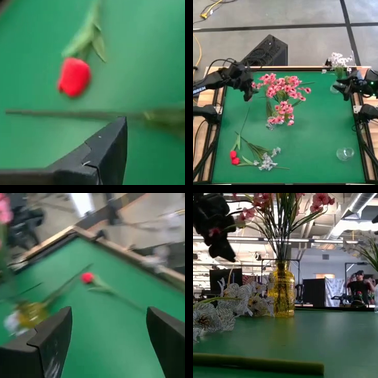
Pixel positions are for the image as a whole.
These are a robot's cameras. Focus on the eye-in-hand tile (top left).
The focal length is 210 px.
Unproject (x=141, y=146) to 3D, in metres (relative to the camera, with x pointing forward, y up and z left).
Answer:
(0.254, -0.066, -0.060)

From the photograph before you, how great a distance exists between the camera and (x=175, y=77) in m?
0.284

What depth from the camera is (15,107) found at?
278mm

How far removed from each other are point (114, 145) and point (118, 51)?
0.242 m

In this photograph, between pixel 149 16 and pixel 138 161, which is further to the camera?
pixel 149 16

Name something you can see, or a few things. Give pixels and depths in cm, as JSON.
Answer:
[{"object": "red bud", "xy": [73, 77], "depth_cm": 26.6}]

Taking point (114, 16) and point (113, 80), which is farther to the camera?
point (114, 16)

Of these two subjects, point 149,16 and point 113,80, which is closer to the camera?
point 113,80

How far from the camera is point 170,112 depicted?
0.865 feet

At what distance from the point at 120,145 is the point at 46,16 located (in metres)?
0.284

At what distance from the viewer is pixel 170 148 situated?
25.2cm

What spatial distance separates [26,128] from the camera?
26.8 cm

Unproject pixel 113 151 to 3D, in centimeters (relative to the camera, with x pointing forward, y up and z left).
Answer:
(7.1, -2.0, -0.7)

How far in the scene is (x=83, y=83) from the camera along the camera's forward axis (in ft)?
0.890

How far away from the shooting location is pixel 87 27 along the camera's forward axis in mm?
299

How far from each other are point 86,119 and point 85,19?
151 millimetres

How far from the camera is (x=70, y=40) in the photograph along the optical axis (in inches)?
12.13

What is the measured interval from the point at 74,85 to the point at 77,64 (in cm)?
2.7
